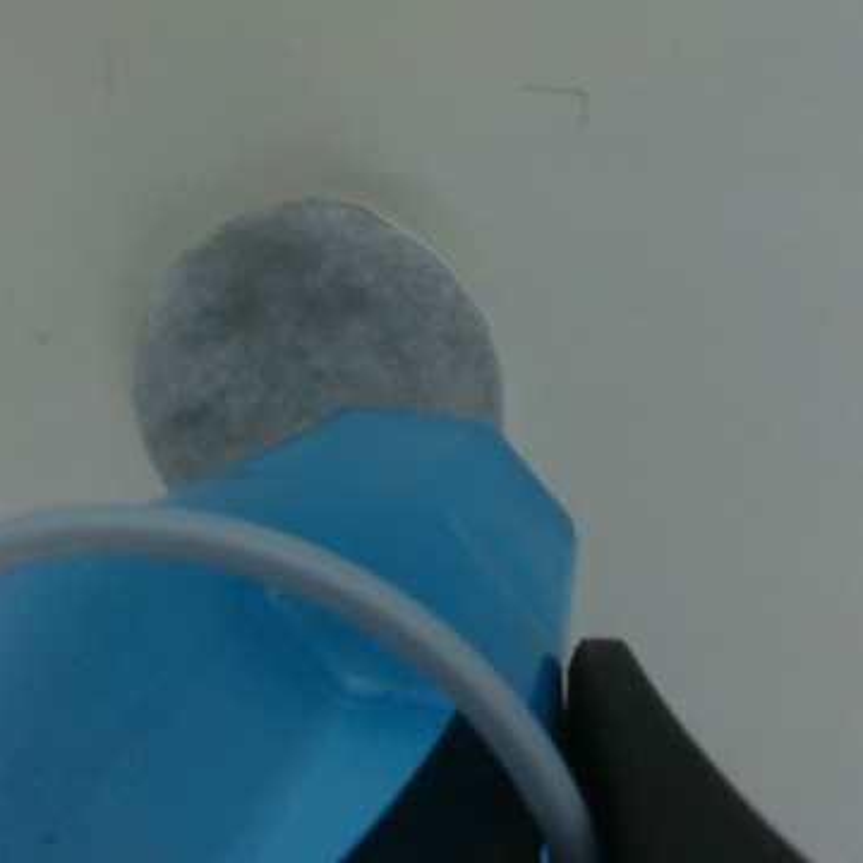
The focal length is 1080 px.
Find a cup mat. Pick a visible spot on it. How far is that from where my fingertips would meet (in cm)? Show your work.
Where the fingertips would meet: pixel (554, 718), depth ≈ 11.9 cm
Cup mat: pixel (315, 336), depth ≈ 24.5 cm
Ahead = object depth - fingertip depth = 24.5 - 11.9 = 12.6 cm
Right of the fingertips ≈ -4.7 cm
Down from the fingertips ≈ -5.3 cm
Distance = sqrt(ahead^2 + right^2 + down^2) = sqrt(12.6^2 + (-4.7)^2 + (-5.3)^2) = 14.5 cm
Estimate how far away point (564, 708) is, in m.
0.119
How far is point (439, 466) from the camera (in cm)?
24.6
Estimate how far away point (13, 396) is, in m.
0.258
